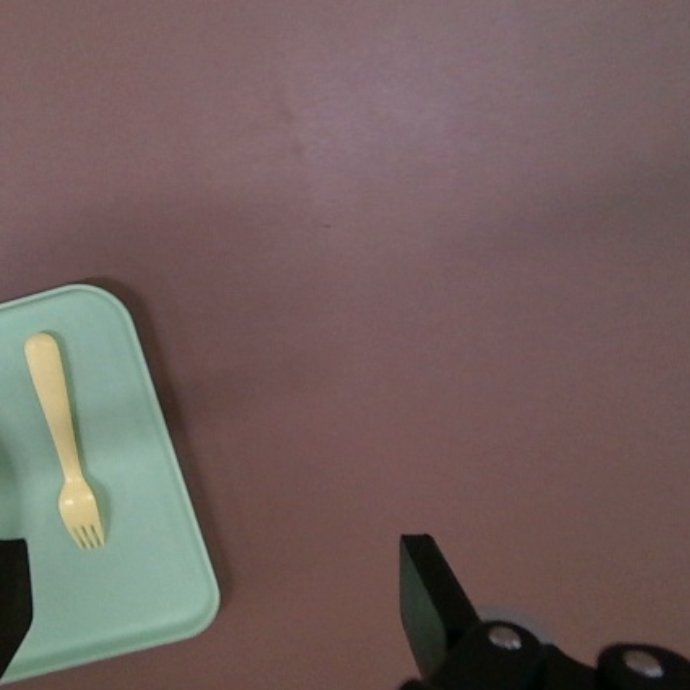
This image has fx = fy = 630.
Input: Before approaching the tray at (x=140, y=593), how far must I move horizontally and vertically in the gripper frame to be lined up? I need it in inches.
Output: Left by 2.8 in, down by 6.9 in.
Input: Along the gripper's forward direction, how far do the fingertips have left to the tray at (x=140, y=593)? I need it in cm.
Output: 27.2 cm.
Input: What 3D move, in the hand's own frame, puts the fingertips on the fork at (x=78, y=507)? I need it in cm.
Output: Left by 11.0 cm, down by 10.3 cm, forward by 26.0 cm.
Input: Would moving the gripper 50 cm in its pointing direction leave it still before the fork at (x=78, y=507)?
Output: No.
